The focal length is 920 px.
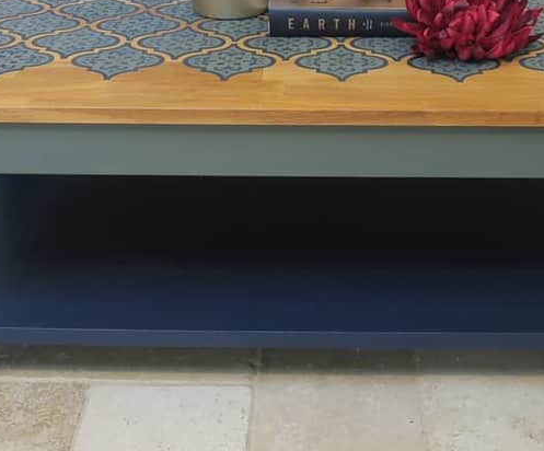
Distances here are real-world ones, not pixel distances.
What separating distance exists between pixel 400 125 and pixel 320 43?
246mm

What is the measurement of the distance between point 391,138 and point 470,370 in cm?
45

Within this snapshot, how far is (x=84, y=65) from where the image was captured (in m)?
1.20

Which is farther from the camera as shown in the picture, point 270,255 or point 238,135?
point 270,255

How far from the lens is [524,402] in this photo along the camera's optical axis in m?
1.31

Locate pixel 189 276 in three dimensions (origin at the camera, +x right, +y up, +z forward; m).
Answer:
(-0.12, -0.07, 1.36)

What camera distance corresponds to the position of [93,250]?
1428 mm

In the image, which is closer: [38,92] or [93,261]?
[38,92]

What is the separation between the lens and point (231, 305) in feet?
4.26

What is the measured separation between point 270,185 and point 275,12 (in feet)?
1.24

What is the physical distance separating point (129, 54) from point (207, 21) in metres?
0.17

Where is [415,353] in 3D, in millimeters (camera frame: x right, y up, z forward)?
(218, -192, 1410)

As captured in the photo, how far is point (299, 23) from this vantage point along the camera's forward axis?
1275 mm

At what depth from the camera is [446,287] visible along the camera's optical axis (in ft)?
4.34

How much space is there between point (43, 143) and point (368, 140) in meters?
0.40

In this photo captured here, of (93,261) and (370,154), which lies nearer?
(370,154)

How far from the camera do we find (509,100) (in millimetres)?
1079

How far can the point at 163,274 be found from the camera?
54.0 inches

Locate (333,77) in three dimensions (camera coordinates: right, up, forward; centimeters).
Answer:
(8, 19, 115)

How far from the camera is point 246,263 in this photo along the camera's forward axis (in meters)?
1.38

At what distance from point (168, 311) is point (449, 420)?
1.36 ft
